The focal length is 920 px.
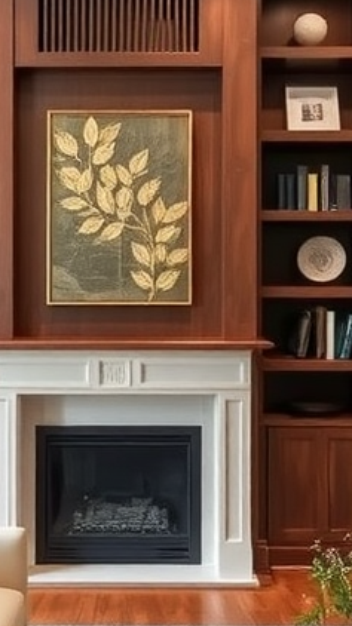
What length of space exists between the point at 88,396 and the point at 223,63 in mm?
1792

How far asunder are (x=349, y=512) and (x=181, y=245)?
5.30 ft

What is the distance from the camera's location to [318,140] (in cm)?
474

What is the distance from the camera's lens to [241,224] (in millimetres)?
4544

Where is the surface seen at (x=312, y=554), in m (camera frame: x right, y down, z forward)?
(0.69, 1.23, 4.66)

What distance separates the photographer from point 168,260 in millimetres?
4592

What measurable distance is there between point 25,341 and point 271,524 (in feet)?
5.17

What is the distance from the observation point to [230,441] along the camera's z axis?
14.8 feet

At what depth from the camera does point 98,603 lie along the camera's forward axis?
4184mm

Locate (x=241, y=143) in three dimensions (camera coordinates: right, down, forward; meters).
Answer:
(0.32, -0.84, 4.56)

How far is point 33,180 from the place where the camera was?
15.2ft

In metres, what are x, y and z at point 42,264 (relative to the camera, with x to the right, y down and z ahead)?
(-0.68, -0.24, 4.62)

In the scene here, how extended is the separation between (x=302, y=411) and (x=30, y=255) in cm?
163

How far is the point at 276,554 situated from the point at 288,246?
164 cm

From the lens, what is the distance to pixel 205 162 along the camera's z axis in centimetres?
466

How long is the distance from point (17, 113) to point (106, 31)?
1.98ft

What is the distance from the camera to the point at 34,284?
15.2 ft

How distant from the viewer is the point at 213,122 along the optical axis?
467 cm
